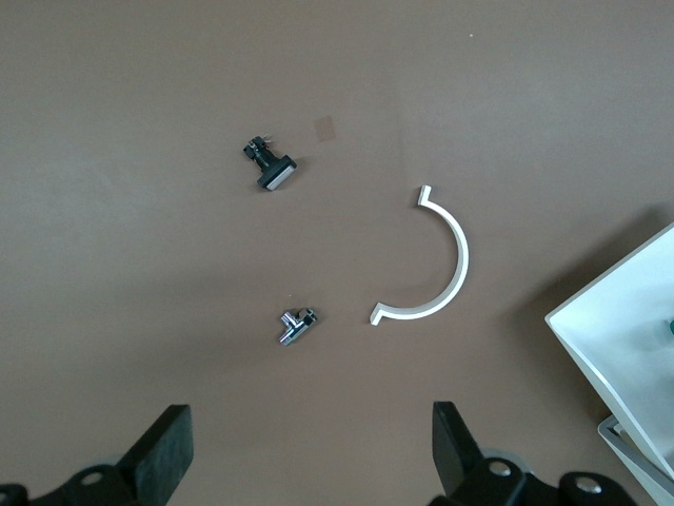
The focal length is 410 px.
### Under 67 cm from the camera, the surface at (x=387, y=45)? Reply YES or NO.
YES

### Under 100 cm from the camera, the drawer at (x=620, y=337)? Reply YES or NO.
YES

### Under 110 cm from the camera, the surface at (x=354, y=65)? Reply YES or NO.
YES

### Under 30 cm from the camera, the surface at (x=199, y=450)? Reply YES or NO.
NO

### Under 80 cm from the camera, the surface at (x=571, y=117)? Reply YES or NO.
YES

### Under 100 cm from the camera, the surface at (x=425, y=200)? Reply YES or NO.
YES

